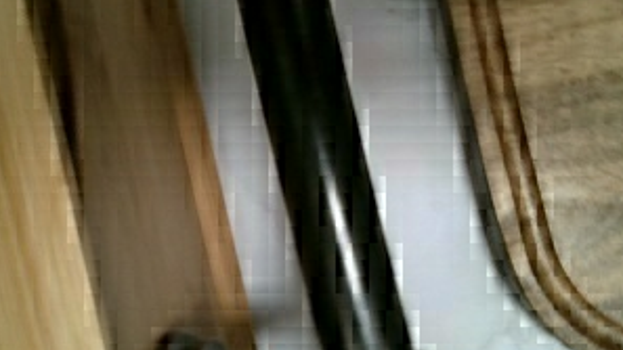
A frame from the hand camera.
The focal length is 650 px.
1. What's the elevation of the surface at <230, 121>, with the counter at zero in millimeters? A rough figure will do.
approximately 0 millimeters
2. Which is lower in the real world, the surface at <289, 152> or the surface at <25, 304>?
the surface at <289, 152>
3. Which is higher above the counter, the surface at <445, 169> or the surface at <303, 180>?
the surface at <303, 180>
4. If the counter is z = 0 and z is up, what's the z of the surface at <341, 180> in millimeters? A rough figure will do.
approximately 88 millimeters
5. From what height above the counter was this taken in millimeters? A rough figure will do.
approximately 236 millimeters
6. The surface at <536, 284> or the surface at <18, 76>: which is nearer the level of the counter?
the surface at <536, 284>
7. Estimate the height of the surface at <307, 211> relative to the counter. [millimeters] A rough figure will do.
approximately 88 millimeters
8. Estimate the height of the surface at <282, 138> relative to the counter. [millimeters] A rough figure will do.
approximately 87 millimeters
